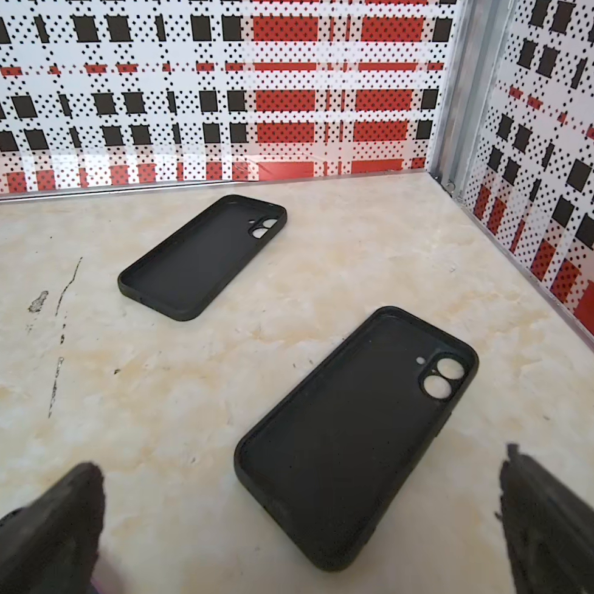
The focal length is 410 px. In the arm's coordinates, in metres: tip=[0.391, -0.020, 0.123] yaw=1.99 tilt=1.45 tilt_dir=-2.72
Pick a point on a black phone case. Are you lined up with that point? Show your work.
Black phone case: pixel (324, 462)
Where the gripper would land if lowered straight down: below the picture
Error right in the picture ~ 0.016 m
Error up in the picture ~ 0.072 m
Picture right, in the arm's axes = (cos(yaw), sin(yaw)) = (cos(1.99), sin(1.99)) = (-0.407, 0.913)
Picture up, in the arm's axes = (-sin(yaw), cos(yaw)) = (-0.913, -0.407)
Move = error right * picture right + error up * picture up = 0.016 * (-0.407, 0.913) + 0.072 * (-0.913, -0.407) = (-0.072, -0.015) m
Target = tip + move = (0.391, -0.020) + (-0.072, -0.015) = (0.319, -0.035) m
Distance to move = sqrt((-0.072)**2 + (-0.015)**2) = 0.074 m
Lined up (within 0.02 m)? 0.074 >= 0.02, so no
